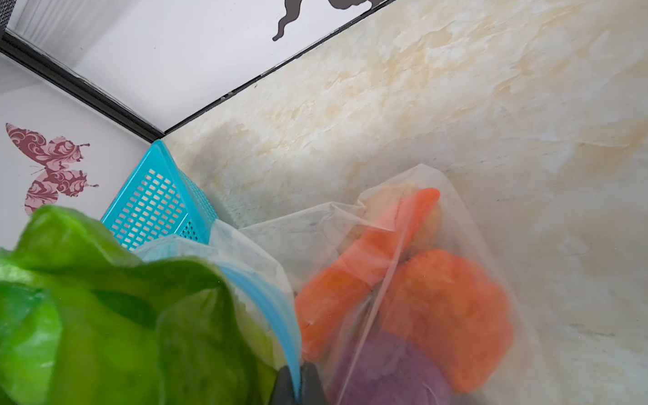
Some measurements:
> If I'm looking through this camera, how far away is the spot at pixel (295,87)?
18.9in
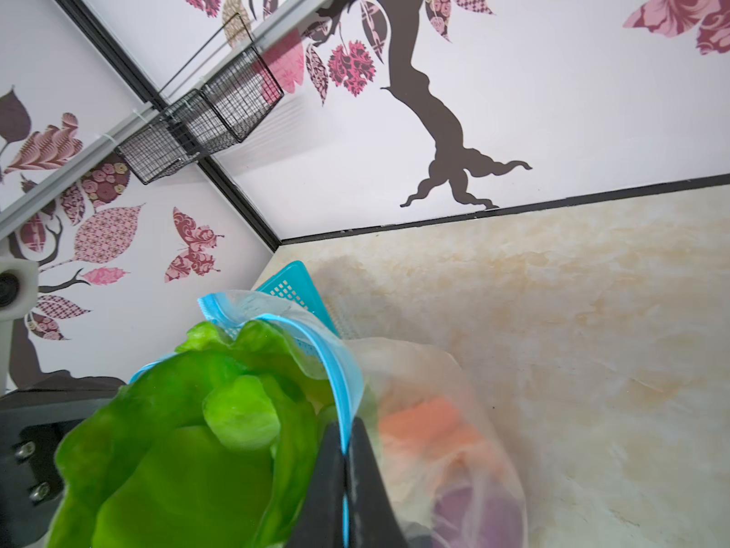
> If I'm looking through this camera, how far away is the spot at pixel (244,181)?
32.0in
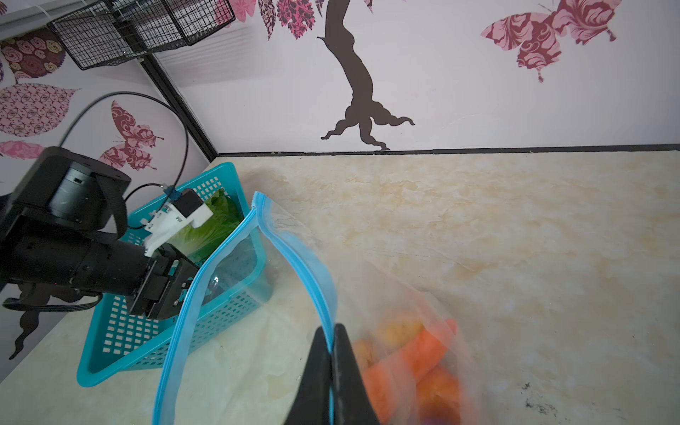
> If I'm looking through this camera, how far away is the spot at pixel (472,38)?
17.2in
